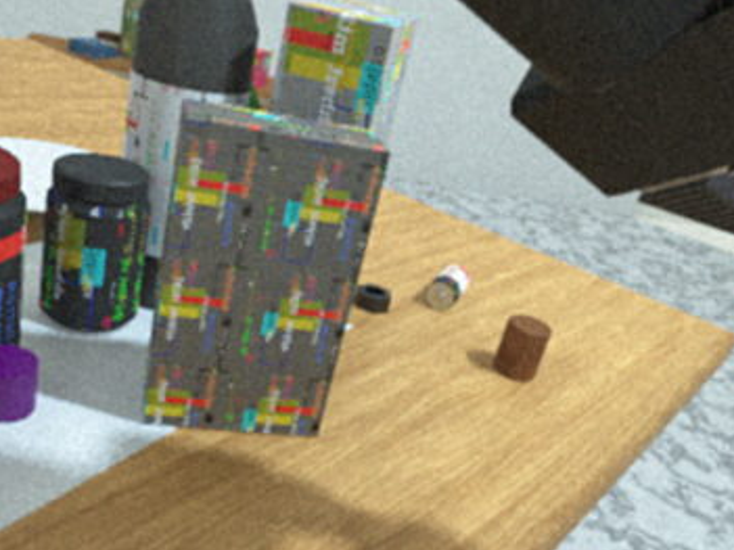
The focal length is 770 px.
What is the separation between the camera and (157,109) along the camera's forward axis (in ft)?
1.527

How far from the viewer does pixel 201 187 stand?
1.148 feet

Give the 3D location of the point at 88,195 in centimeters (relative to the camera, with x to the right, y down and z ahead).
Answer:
(-15.9, -4.5, 42.9)

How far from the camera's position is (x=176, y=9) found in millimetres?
447

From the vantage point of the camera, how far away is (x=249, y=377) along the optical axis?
398mm

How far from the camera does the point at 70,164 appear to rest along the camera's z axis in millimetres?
442

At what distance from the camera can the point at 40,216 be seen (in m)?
0.610

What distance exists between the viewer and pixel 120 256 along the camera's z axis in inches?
17.69

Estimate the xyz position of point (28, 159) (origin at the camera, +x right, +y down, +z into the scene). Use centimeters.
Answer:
(-32.2, -10.9, 71.1)

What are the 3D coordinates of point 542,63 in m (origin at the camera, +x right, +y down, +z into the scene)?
(0.050, -0.060, 0.231)

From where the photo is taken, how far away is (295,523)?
356 mm

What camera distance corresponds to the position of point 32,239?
574 millimetres
